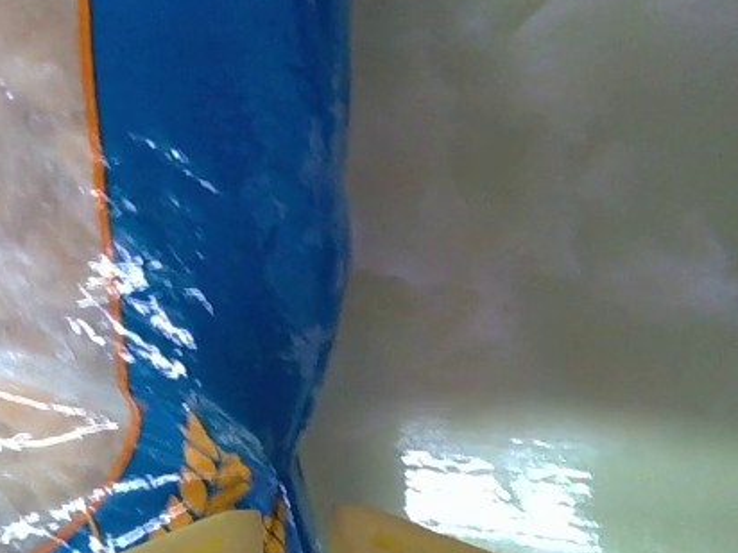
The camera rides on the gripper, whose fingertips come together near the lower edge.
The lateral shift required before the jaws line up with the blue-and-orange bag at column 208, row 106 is 0.6 inches left.
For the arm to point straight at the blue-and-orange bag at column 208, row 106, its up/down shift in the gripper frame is 1.9 inches up.
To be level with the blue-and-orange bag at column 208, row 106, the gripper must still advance 2.0 inches.
